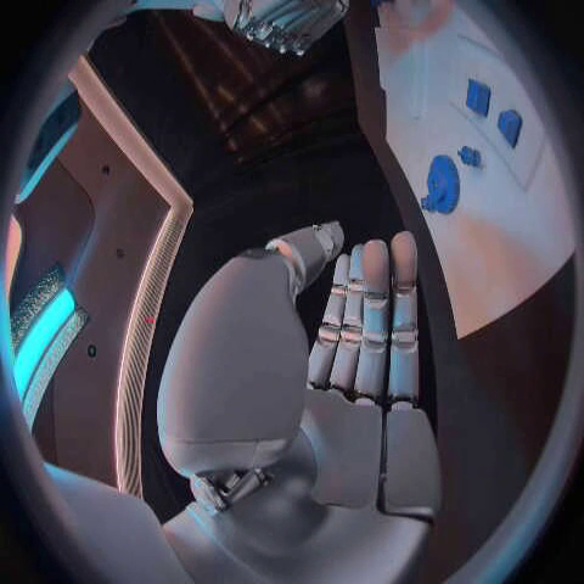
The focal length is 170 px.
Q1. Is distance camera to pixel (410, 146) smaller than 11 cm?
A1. nope

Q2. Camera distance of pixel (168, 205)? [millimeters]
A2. Estimated at 1329 mm.

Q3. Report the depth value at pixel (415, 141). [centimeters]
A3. Depth: 18.2 cm.

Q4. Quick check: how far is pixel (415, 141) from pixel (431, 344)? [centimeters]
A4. Straight line: 30.1 cm.

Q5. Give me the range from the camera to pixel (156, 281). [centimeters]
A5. Around 115.5 cm.

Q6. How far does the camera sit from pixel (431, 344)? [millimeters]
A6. Estimated at 253 mm.

